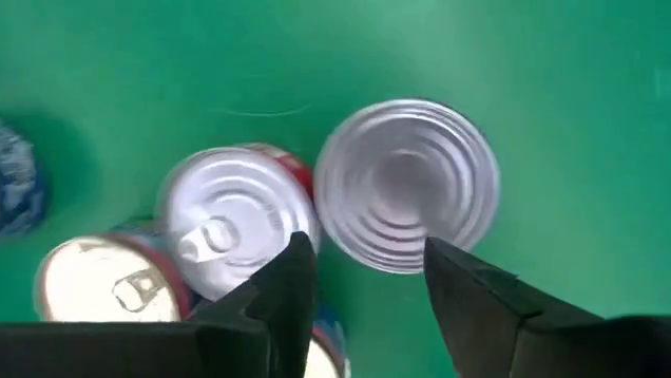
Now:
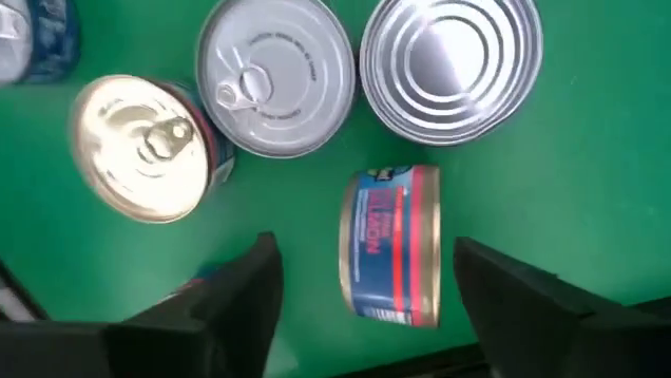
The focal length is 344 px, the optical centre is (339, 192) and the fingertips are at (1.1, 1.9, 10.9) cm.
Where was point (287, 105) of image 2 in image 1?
[253, 253]
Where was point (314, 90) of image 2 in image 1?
[279, 238]
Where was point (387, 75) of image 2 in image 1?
[351, 219]
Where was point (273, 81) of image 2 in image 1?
[238, 231]
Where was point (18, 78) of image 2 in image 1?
out of view
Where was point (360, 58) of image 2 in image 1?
[319, 207]
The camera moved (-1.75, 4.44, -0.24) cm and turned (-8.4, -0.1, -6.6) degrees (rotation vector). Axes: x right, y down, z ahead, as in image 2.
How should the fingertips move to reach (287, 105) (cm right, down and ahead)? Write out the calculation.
Same point in image 1: (253, 253)
Lens distortion: small
With the camera's turn undone = (253, 253) rotated by (8.4, 0.1, 6.6) degrees = (251, 192)
Shift in y = 192 - 105 = 87 px
Pixels from centre = 192 - 192 = 0 px
Depth = (focal length * move down - pixels from centre * move ahead) / shift = (344 * 4.44 - 0 * (-0.24)) / 87 = (1527.36 - 0) / 87 = 1527.36 / 87 = 17.6 cm
Right of the camera = (x - centre x) * depth / focal length = (287 - 339) * 17.6 / 344 = -2.7 cm
Down from the camera = (y - centre y) * depth / focal length = (105 - 192) * 17.6 / 344 = -4.5 cm
Offset = (right, down, depth) - fingertips = (-2.7, -4.5, 17.6) - (1.1, 1.9, 10.9) = (-3.8, -6.4, 6.7) cm
Would the fingertips close on that exact spot? no
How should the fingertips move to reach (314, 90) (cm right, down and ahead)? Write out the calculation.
Same point in image 1: (279, 238)
Lens distortion: small
With the camera's turn undone = (279, 238) rotated by (8.4, 0.1, 6.6) degrees = (278, 180)
Shift in y = 180 - 90 = 90 px
Pixels from centre = 180 - 192 = -12 px
Depth = (focal length * move down - pixels from centre * move ahead) / shift = (344 * 4.44 - (-12) * (-0.24)) / 90 = (1527.36 - 2.88) / 90 = 1524.48 / 90 = 16.9 cm
Right of the camera = (x - centre x) * depth / focal length = (314 - 339) * 16.9 / 344 = -1.2 cm
Down from the camera = (y - centre y) * depth / focal length = (90 - 192) * 16.9 / 344 = -5.0 cm
Offset = (right, down, depth) - fingertips = (-1.2, -5.0, 16.9) - (1.1, 1.9, 10.9) = (-2.3, -6.9, 6.0) cm
Would the fingertips close on that exact spot? no
